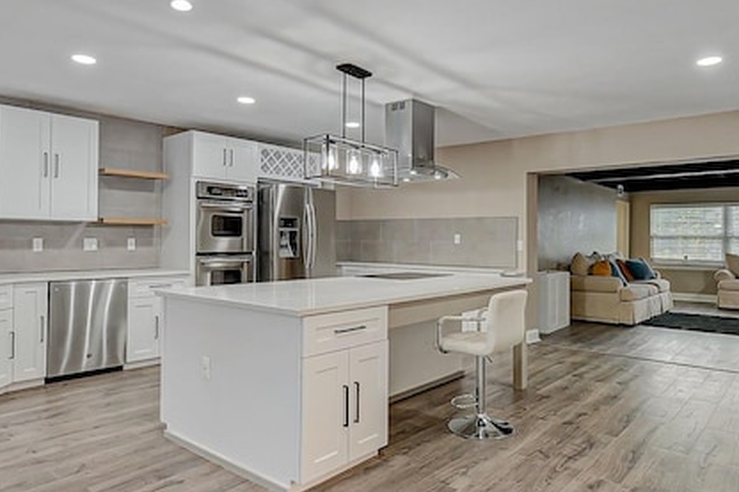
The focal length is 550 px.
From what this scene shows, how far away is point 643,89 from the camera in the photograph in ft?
13.5

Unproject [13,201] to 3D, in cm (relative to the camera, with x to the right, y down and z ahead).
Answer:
(-291, -37, 460)

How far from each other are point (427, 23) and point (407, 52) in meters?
0.46

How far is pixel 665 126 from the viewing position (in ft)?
16.9

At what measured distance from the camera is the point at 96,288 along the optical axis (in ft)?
15.8

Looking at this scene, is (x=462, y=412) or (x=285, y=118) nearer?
(x=462, y=412)

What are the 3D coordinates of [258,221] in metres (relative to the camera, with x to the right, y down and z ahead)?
(-1.21, -0.28, 6.05)

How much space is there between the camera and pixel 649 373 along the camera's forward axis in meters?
4.83

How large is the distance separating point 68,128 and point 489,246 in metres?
4.47

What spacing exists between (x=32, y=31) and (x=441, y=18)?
7.76 ft

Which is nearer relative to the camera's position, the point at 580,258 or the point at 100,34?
the point at 100,34

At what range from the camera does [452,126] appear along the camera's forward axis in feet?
18.7

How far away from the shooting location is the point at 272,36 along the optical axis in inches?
126

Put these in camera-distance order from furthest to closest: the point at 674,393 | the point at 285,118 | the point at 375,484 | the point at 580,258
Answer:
the point at 580,258 → the point at 285,118 → the point at 674,393 → the point at 375,484

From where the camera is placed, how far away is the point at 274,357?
275 cm

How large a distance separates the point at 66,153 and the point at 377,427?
372cm

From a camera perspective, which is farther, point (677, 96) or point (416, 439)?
point (677, 96)

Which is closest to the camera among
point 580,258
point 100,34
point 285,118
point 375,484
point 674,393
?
point 375,484

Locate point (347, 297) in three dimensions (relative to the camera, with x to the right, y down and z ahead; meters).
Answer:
(-0.12, 0.28, 3.05)

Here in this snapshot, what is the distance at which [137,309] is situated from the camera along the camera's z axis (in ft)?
16.6

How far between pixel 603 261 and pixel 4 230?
7.23 m

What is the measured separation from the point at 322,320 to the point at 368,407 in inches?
24.7

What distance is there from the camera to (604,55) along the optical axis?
11.1ft
